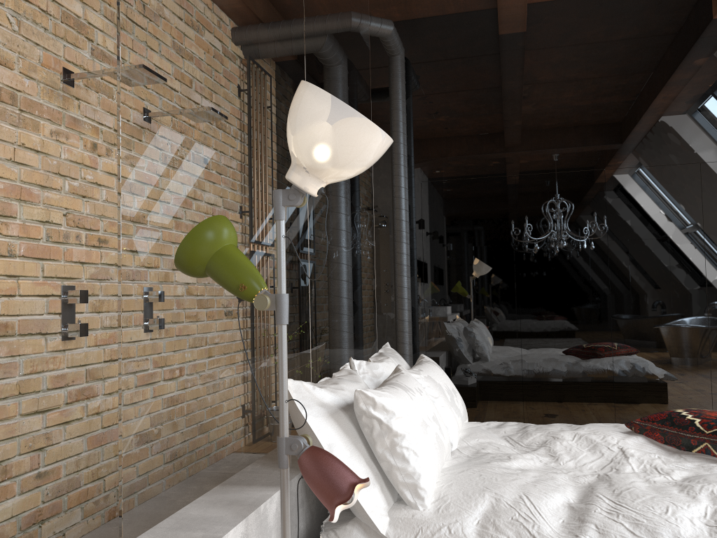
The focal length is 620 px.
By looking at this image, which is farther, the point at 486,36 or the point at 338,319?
the point at 486,36

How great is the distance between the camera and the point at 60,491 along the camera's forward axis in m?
2.73

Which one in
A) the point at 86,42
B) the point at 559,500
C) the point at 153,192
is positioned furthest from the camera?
the point at 86,42

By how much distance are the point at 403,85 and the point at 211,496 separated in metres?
3.84

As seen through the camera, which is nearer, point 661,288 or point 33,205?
point 33,205

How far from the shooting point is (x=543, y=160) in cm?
484

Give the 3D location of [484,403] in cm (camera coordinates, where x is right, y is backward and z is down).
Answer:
(99, -488, 106)

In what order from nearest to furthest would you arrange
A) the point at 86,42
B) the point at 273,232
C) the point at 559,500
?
1. the point at 559,500
2. the point at 273,232
3. the point at 86,42

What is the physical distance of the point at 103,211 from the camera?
10.1ft

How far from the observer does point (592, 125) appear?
477 centimetres

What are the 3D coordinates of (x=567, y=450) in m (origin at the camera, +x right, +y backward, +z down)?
(0.89, -2.64, 0.77)

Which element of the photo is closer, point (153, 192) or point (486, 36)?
point (153, 192)

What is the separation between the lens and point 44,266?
2.68 meters

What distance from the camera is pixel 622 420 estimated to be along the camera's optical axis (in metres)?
4.63

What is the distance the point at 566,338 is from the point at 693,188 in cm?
144

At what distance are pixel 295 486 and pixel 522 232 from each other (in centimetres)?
338

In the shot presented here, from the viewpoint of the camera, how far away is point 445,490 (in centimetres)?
201

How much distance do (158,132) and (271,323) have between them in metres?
0.95

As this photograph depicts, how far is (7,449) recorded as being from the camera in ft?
8.02

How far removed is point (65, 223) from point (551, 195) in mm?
3480

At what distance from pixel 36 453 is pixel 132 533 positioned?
1385mm

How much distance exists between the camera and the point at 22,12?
2602 millimetres

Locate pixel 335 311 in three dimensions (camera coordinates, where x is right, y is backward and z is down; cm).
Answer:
(-12, -324, 22)
